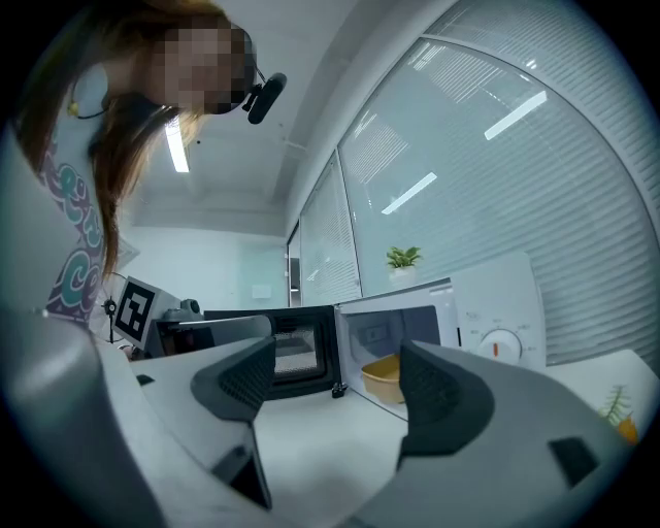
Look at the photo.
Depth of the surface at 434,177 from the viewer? 0.460 meters.
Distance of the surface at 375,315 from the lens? 0.477 meters.
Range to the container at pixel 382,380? 0.224 meters.
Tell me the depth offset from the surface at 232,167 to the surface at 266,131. -0.440 meters.
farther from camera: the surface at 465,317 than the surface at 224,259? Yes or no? No.
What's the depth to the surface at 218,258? 2.281 meters.
